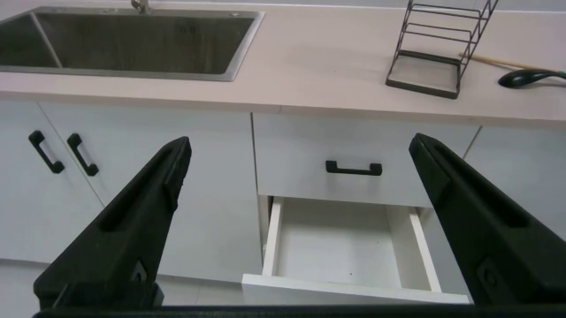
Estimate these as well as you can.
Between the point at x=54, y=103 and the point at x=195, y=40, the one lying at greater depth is the point at x=195, y=40.
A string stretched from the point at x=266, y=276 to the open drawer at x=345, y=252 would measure 28.4 cm.
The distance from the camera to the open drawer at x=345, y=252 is 71.7 cm.
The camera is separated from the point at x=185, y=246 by 78.9 cm.
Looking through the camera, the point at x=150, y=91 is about 47.9 cm away.
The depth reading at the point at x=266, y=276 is 50.2 cm.
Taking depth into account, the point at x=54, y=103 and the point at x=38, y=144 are 11.9 cm apart.
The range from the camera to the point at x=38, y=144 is 56.5 cm.
